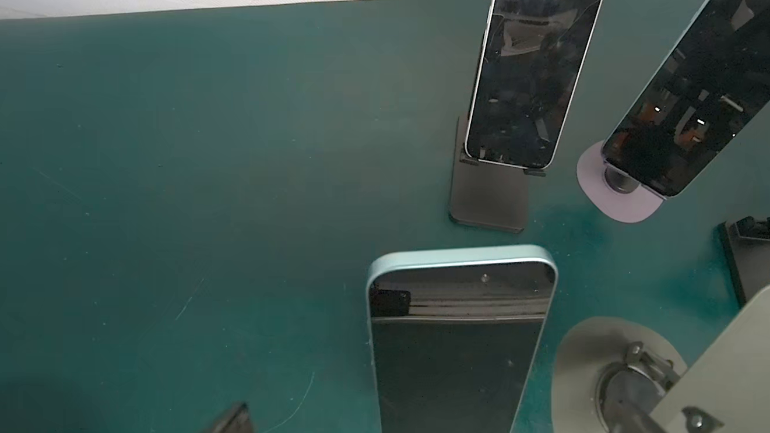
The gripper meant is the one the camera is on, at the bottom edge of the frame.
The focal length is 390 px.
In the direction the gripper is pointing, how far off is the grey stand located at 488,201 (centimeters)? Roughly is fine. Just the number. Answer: 26
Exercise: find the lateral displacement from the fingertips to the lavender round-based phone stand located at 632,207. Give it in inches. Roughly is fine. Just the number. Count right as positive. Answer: 8
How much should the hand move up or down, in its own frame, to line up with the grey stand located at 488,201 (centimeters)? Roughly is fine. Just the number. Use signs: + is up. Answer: -7
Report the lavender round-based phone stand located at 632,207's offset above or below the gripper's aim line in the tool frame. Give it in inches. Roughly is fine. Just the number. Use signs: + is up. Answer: -3
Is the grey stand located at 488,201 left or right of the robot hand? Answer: right
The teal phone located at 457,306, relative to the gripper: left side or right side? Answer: right
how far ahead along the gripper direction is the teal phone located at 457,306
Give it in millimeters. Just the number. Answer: 55
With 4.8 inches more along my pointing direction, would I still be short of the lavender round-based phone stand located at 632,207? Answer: yes
